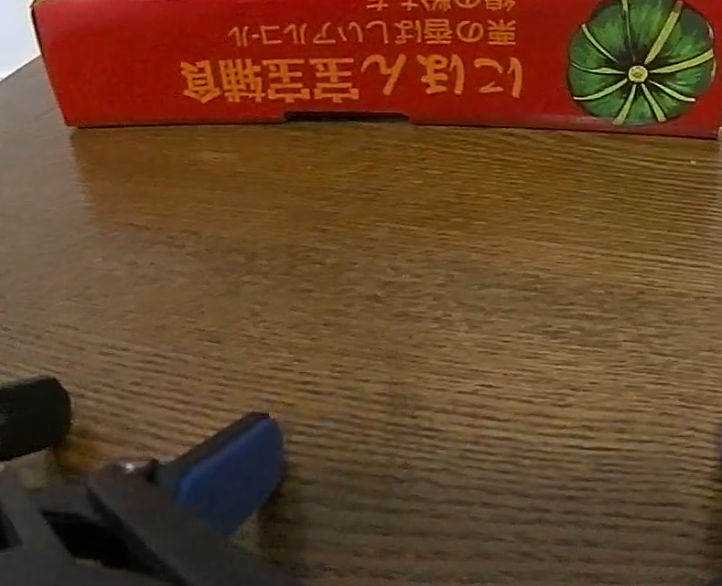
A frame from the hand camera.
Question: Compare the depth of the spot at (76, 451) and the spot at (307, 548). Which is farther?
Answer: The spot at (76, 451)

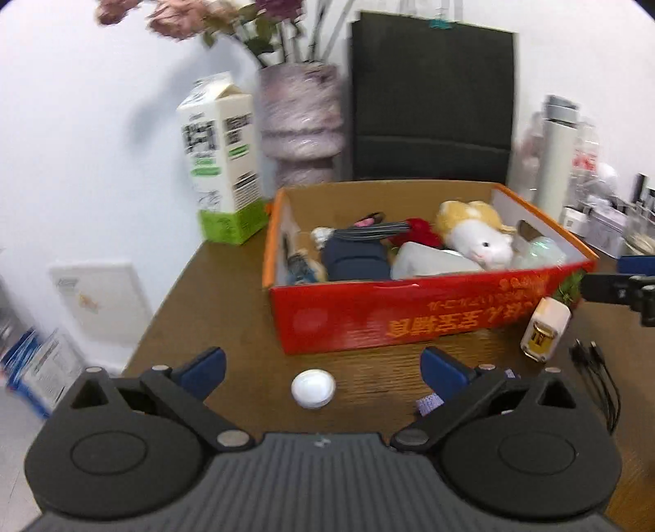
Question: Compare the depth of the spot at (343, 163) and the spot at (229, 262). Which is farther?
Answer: The spot at (343, 163)

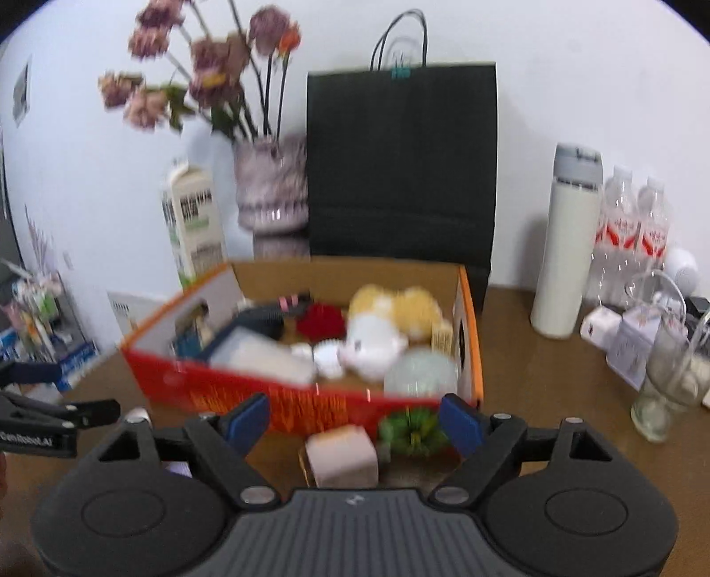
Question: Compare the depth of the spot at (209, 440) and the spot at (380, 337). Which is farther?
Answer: The spot at (380, 337)

